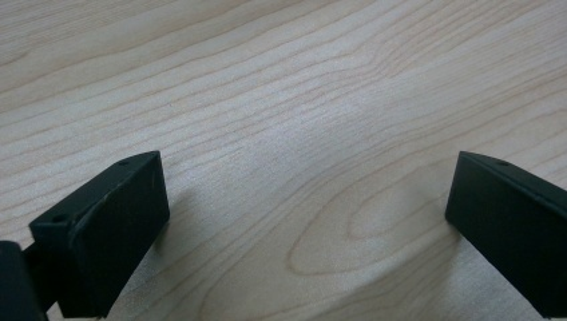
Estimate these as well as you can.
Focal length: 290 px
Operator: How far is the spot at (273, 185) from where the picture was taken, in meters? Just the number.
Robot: 0.09
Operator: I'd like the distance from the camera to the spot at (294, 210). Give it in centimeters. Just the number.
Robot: 9
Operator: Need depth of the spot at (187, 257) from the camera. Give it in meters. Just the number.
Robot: 0.08
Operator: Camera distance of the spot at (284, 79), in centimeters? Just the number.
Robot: 11
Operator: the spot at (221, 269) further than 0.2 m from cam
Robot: no
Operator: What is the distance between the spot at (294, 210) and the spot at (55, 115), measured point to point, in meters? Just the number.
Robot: 0.09
